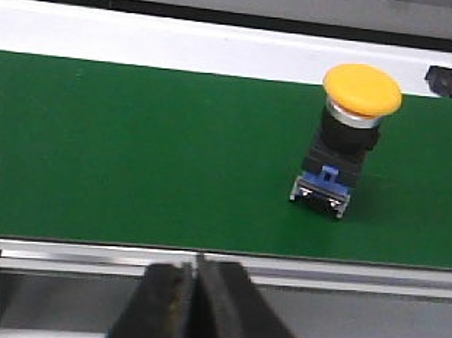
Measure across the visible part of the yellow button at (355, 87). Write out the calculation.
True size ≈ 3.7 cm
Opposite edges: (326, 77), (400, 102)
Size in the image = √((400 - 326)² + (102 - 77)²) = 78 px
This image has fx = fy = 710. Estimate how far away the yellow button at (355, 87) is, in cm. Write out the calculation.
Distance from the camera = focal length · true size / size in the image = 710 · 3.7 / 78 = 33.7 cm
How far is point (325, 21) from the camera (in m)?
0.652
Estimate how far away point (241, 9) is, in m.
0.642
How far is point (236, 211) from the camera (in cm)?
37.1
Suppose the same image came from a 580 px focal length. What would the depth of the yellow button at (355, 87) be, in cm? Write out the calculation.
Distance from the camera = focal length · true size / size in the image = 580 · 3.7 / 78 = 27.5 cm
